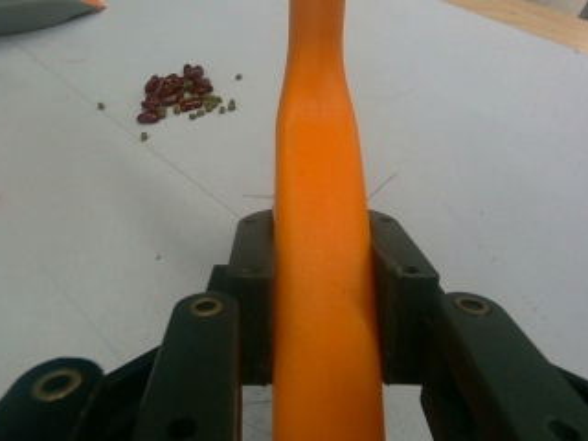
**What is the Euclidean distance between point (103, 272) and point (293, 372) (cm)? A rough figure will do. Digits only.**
16

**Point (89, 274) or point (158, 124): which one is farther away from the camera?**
point (158, 124)

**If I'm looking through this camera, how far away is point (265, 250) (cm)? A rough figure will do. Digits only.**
9

